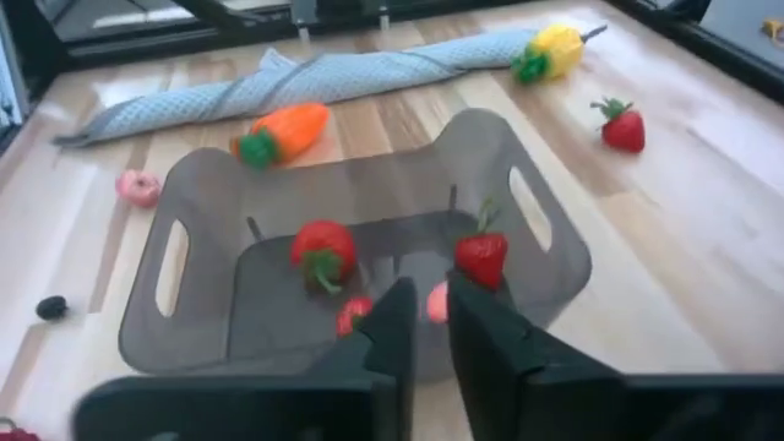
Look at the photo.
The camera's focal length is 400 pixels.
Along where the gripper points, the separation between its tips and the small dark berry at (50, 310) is 11.6cm.
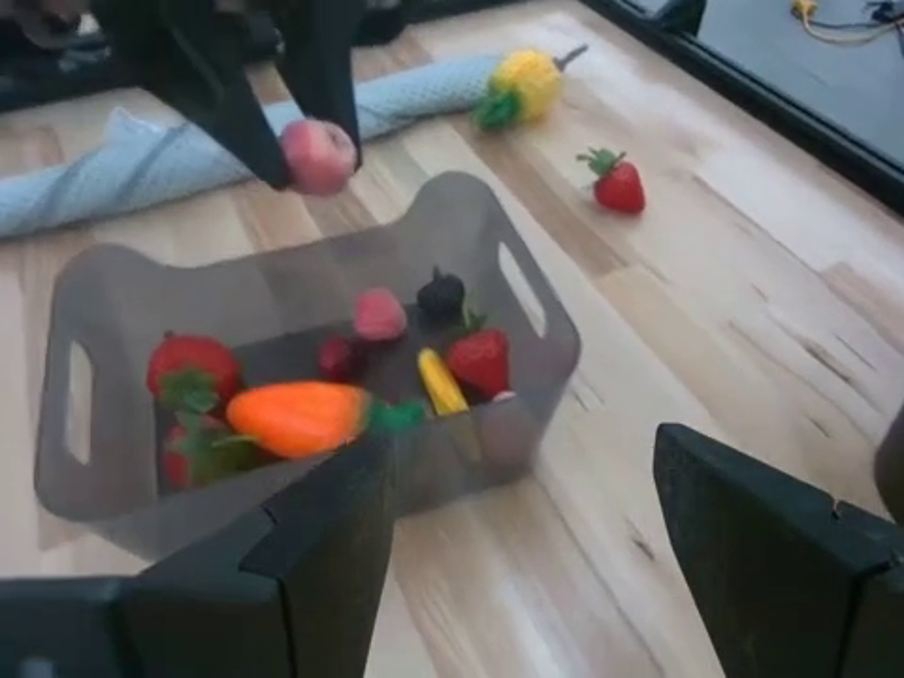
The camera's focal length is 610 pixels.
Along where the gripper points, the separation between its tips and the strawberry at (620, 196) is 31.2cm.
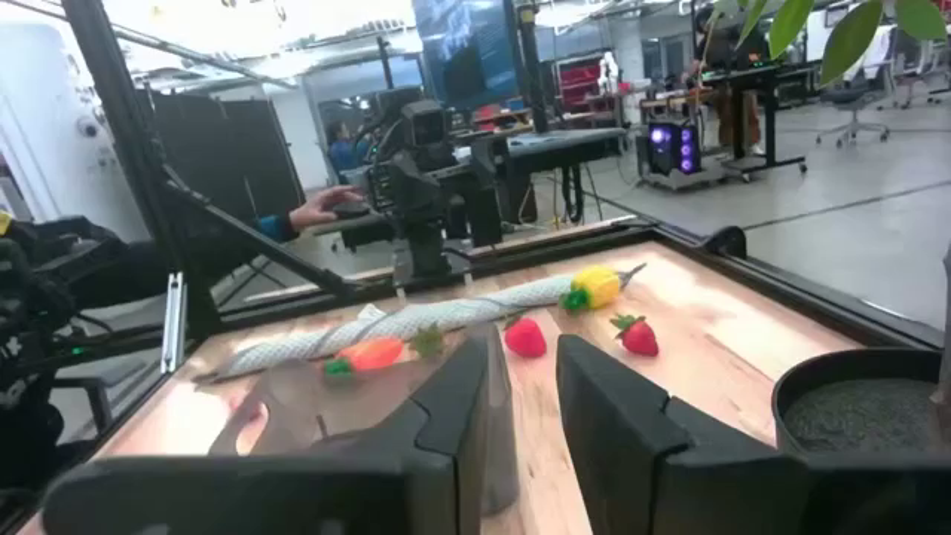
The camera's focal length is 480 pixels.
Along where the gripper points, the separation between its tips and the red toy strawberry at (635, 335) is 31.4cm.
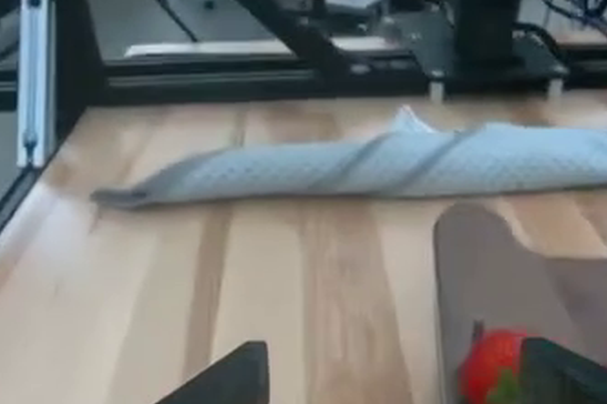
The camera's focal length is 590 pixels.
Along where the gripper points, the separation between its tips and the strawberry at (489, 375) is 9.3cm.
